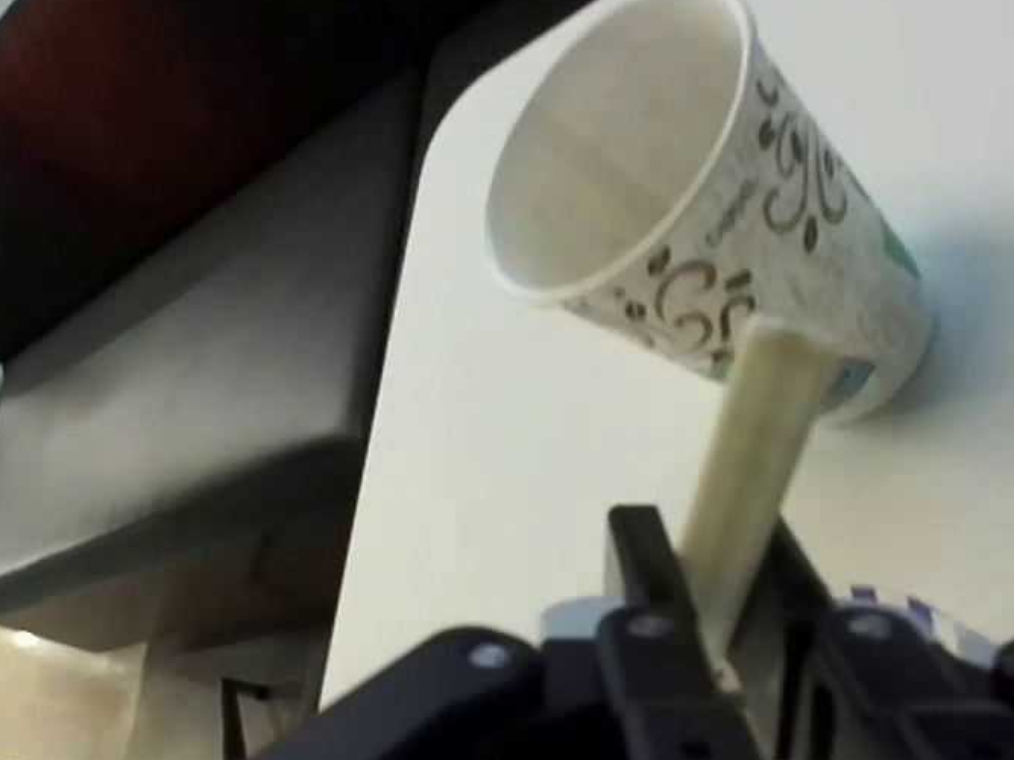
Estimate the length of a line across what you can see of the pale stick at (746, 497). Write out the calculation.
Actual size ~ 1.1 cm
Edge pixels: (699, 479), (779, 510)
Apparent size = sqrt((779 - 699)**2 + (510 - 479)**2) = 86 px
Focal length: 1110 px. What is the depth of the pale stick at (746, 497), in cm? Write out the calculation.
Distance = focal length * actual size / apparent size = 1110 * 1.1 / 86 = 14.2 cm
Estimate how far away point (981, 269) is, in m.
0.321
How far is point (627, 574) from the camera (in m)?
0.147
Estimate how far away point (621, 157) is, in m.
0.327
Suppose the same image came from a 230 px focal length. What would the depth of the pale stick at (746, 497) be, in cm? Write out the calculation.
Distance = focal length * actual size / apparent size = 230 * 1.1 / 86 = 2.9 cm
